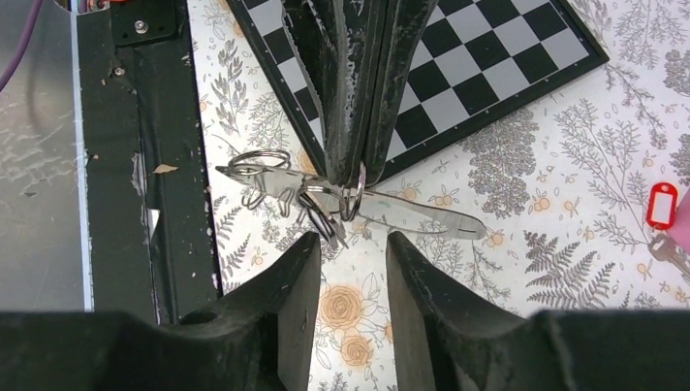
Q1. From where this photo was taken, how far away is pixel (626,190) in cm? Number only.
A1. 40.8

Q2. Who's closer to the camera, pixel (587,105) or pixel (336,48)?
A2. pixel (336,48)

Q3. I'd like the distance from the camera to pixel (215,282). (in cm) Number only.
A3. 40.7

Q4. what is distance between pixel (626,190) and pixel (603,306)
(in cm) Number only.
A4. 11.7

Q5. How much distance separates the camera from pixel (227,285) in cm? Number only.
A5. 40.6

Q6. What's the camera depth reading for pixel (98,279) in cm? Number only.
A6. 41.0

